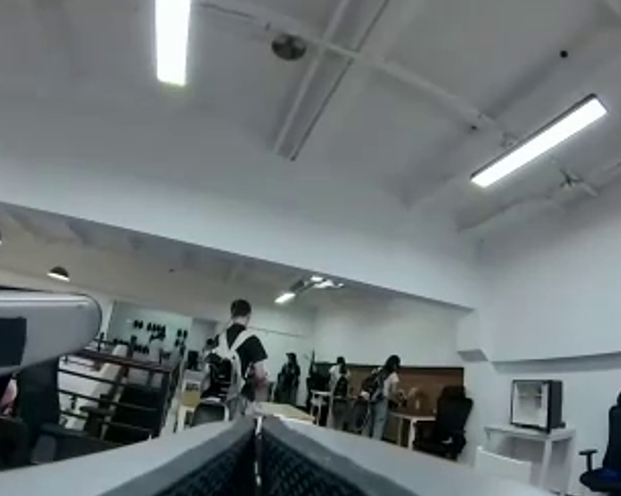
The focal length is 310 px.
> Which sits further from the lens, point 425,233 or point 193,231?
point 425,233
> Work out how far point 168,125 is from the camera's viewpoint.
279 cm
> depth of point 260,192
294 cm
> What is the distance between point 225,145 and point 260,192, measured point to point?
62 cm
> Can you tell how far point 442,147 is from the camera?
293 cm
> distance from point 246,229 to point 425,233?
212 cm
> Looking at this photo, what's the depth of point 225,145?
295 cm
> What's the depth to point 246,229?
277 cm
